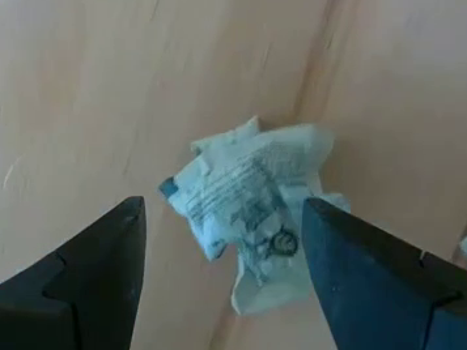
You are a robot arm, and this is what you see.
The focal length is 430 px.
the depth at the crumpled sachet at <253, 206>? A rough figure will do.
12 centimeters
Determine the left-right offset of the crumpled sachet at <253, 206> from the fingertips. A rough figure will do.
1 centimeter right
